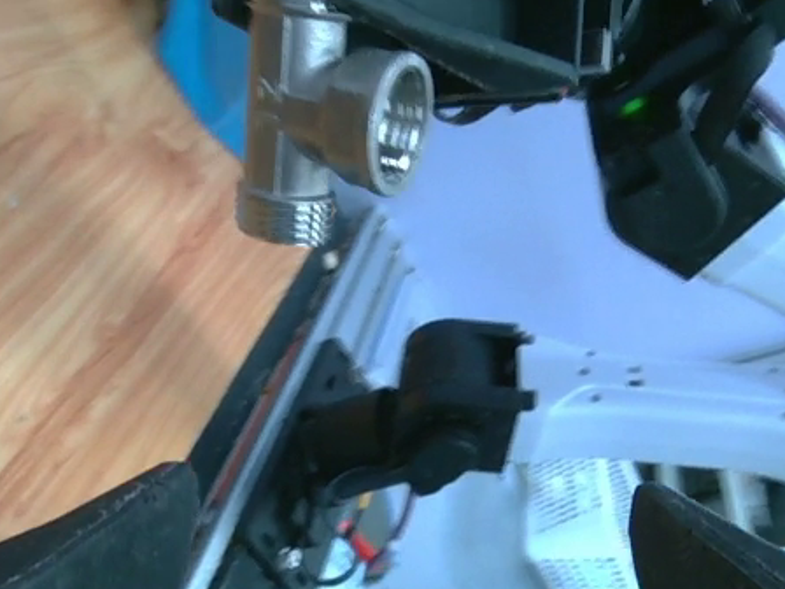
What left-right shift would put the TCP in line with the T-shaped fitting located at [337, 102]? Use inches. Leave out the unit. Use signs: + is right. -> -0.5
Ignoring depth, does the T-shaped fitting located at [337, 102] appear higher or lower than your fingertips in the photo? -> Higher.
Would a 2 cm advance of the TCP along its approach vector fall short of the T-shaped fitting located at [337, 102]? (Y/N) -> Y.
